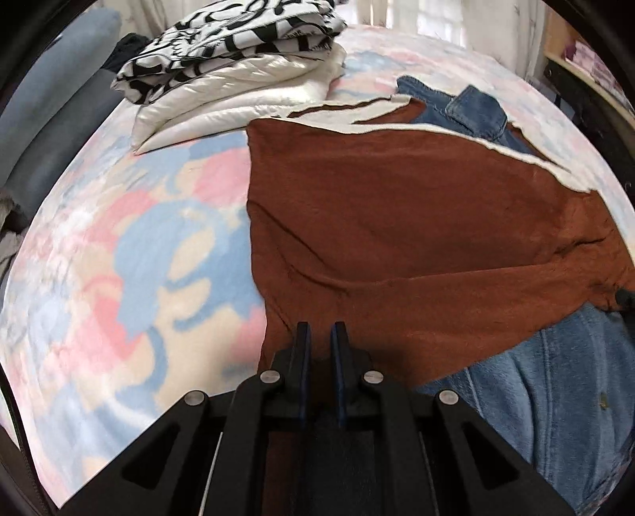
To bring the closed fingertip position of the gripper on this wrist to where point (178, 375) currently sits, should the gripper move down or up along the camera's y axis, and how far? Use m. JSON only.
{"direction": "down", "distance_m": 0.028}

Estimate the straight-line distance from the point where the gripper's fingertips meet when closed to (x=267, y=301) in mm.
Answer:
32

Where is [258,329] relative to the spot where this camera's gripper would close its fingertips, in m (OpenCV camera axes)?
(-0.033, -0.001, 0.003)

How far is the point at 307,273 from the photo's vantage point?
13.5cm

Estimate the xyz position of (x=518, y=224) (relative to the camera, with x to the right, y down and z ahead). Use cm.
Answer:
(14.0, -3.1, 12.5)

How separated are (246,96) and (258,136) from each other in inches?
3.35

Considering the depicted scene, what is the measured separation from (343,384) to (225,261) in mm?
115

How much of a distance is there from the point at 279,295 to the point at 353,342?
0.155 ft

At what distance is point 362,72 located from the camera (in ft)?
1.07

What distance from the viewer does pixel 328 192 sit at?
0.520 ft

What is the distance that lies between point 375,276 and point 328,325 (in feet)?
0.12

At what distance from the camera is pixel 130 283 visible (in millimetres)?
150

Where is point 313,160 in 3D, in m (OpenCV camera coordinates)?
(-0.002, -0.083, 0.174)

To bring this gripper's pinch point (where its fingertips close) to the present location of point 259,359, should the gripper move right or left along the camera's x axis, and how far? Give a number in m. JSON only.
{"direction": "left", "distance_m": 0.031}

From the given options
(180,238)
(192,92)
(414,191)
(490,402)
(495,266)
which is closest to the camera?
(490,402)

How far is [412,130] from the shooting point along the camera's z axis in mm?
181

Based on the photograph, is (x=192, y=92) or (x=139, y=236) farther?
(x=192, y=92)

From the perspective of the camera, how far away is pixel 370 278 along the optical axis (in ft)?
0.43

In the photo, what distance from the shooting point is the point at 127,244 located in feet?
0.55

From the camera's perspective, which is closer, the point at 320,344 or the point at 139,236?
the point at 320,344

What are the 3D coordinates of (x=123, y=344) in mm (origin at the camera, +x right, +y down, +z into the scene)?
(-136, 53, 126)

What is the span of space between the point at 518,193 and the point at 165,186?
319 millimetres

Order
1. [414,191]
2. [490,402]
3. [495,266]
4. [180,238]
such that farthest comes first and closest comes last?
[180,238], [414,191], [495,266], [490,402]

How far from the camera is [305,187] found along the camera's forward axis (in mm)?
163

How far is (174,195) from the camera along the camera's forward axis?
0.20 m

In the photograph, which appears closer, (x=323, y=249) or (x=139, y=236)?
(x=323, y=249)

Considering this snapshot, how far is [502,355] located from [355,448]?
90 millimetres
